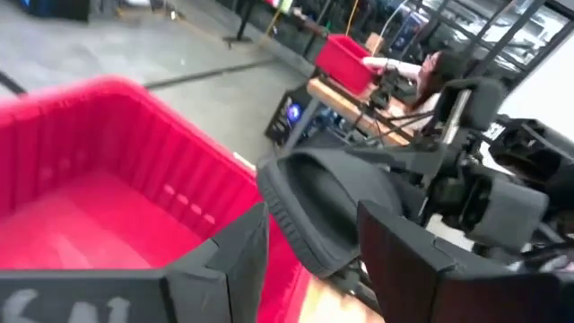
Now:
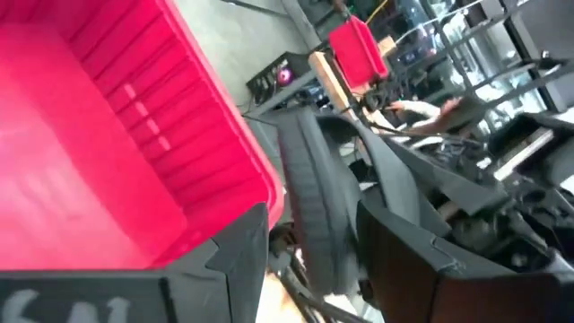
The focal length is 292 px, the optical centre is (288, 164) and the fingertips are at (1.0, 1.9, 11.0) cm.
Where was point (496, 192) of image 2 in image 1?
[442, 152]
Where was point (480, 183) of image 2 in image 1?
[432, 151]
